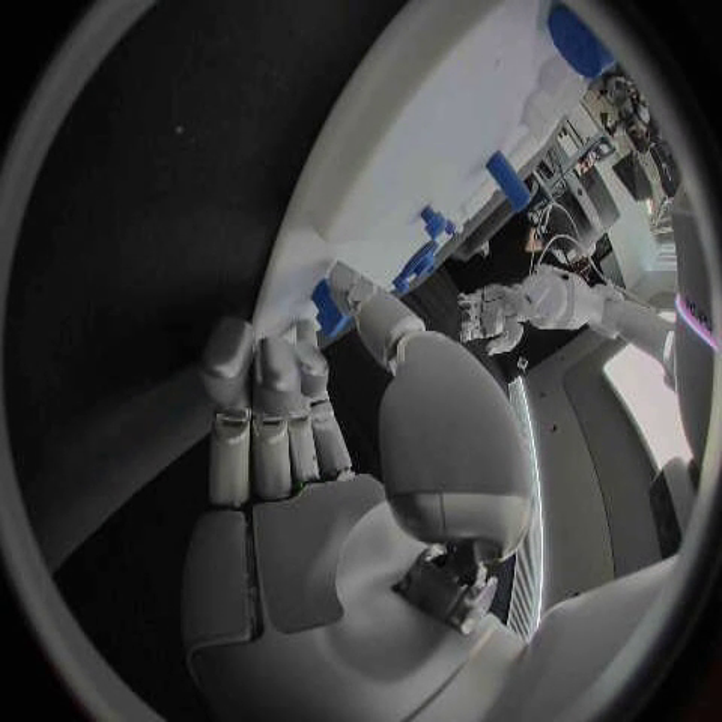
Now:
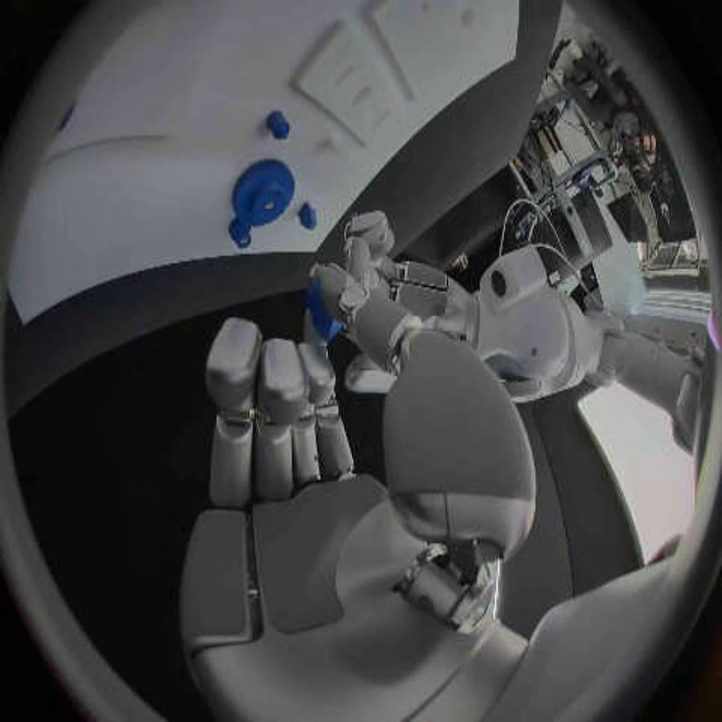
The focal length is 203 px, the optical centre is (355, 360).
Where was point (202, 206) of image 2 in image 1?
[394, 269]
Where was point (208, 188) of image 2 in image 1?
[403, 259]
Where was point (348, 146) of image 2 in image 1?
[459, 220]
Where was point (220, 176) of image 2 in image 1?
[411, 252]
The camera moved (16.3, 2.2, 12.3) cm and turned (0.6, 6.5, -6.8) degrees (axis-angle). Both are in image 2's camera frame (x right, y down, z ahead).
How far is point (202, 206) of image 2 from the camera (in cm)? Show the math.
In image 1: (394, 269)
Lens distortion: too large to triangulate
Depth by eye ≈ 12.6 cm
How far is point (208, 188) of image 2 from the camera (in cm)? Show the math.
In image 1: (403, 259)
Lens distortion: too large to triangulate
Depth by eye ≈ 11.7 cm
